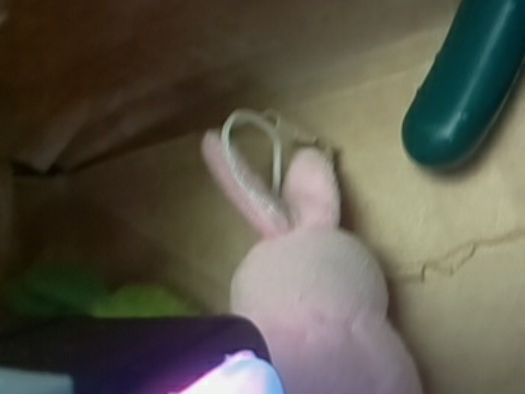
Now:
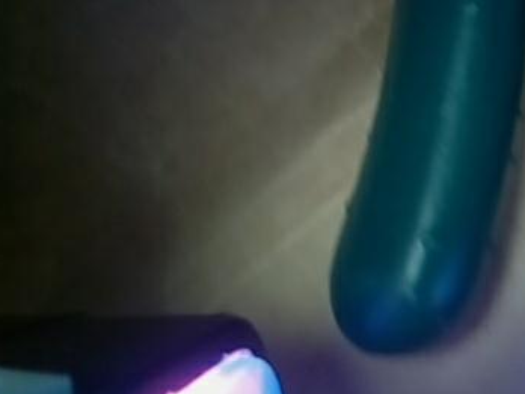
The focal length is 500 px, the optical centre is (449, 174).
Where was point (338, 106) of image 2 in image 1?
[422, 24]
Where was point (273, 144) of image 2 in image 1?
[381, 30]
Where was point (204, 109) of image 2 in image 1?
out of view
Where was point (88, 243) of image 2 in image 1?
[266, 41]
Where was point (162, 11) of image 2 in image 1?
out of view
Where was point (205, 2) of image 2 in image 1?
out of view
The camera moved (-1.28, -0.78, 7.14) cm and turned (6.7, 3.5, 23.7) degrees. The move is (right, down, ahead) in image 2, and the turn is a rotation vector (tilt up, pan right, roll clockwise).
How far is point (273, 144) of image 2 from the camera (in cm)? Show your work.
In image 1: (381, 30)
Lens distortion: small
Corrected for the turn = (381, 30) rotated by (-6.7, -3.5, -23.7) degrees = (312, 133)
Disparity in x = 312 - 273 = 39 px
Pixels from centre = 312 - 449 = -137 px
Depth = (focal length * move right - pixels from centre * move ahead) / disparity = (500 * (-1.28) - (-137) * 7.14) / 39 = (-640 - (-978.18)) / 39 = 338.18 / 39 = 8.7 cm
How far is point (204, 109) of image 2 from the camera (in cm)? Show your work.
In image 1: out of view, so can't triangulate
Depth by eye ~ 8.5 cm
